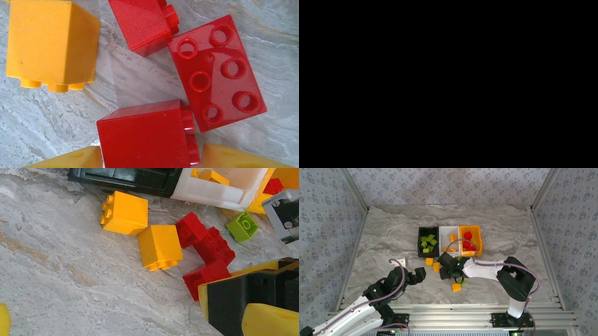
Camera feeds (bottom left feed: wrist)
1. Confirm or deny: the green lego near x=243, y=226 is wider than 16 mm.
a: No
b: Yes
b
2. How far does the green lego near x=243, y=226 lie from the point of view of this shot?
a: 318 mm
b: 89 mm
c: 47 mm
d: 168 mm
a
